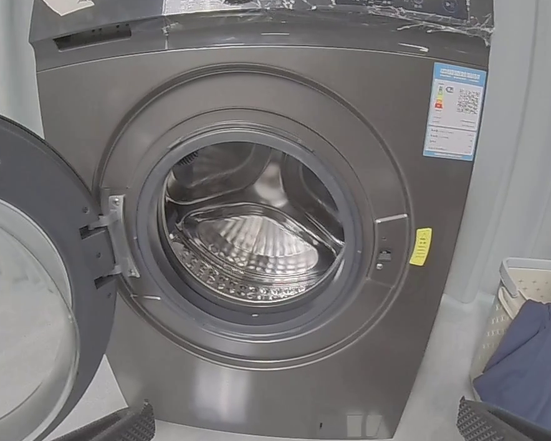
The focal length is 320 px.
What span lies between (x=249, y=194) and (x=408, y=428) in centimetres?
64.7

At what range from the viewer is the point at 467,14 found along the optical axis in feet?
0.941

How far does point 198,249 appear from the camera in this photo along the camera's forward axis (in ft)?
2.468

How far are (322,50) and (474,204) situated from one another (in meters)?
0.843

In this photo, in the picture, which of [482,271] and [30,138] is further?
[482,271]

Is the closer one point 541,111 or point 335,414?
point 335,414

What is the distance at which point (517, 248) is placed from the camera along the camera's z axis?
0.940 metres

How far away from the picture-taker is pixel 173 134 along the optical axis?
401mm

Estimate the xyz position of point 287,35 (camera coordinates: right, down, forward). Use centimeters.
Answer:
(1.1, -20.3, 33.0)

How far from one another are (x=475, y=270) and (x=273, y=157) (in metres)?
0.801

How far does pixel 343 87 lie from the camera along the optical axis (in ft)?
1.133

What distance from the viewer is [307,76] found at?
34.6 cm

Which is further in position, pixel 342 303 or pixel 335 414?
pixel 335 414

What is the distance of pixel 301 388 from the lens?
523 millimetres

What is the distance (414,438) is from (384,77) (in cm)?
71.1

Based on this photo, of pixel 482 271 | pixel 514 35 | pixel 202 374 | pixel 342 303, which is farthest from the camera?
pixel 482 271

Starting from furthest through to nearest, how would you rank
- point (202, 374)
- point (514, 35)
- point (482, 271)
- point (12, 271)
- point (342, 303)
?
1. point (482, 271)
2. point (514, 35)
3. point (202, 374)
4. point (342, 303)
5. point (12, 271)

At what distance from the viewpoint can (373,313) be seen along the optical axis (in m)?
0.454

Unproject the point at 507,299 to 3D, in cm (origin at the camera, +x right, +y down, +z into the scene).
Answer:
(48.6, 16.0, 56.9)

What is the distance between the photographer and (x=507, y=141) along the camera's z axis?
0.807 meters

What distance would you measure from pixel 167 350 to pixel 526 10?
1210mm

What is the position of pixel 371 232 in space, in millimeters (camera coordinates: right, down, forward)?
(127, 15, 416)

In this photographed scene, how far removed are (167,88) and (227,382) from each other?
480mm
